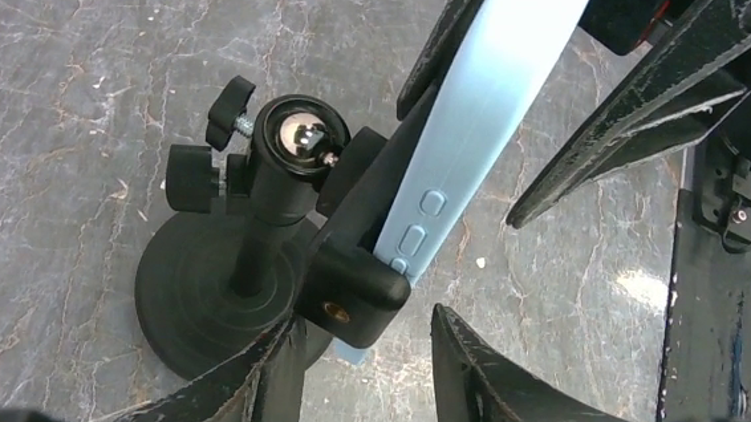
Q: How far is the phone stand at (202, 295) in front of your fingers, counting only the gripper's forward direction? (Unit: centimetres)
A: ~7.7 cm
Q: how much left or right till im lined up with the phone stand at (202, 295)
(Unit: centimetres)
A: 8.9 cm left
